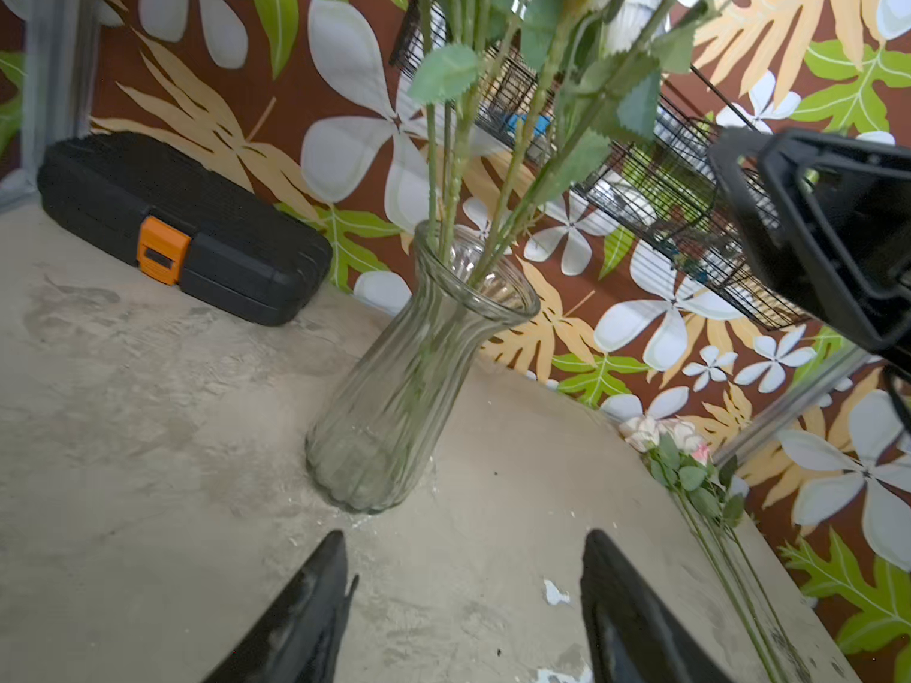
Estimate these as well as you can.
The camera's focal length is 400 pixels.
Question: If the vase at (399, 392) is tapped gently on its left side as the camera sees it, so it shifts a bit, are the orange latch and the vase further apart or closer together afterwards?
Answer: Further apart

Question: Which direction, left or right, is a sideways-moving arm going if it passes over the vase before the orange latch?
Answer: Left

